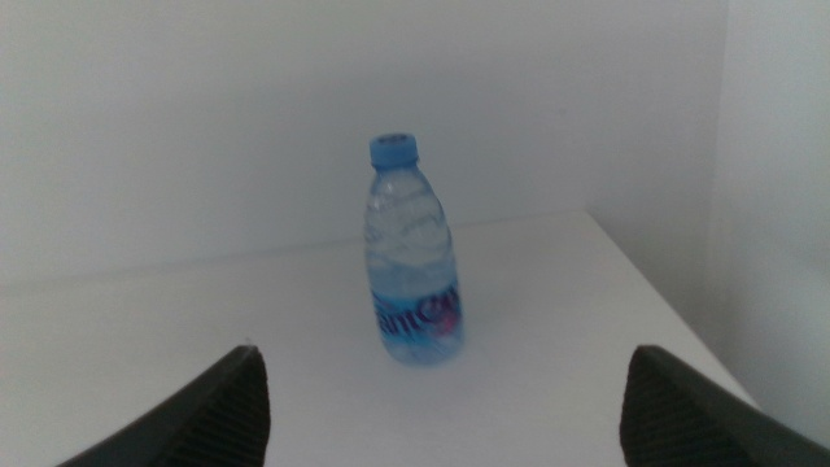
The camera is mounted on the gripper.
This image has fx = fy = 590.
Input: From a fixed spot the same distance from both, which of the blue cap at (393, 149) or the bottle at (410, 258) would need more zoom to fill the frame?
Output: the blue cap
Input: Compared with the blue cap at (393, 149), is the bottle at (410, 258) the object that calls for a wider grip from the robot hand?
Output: yes
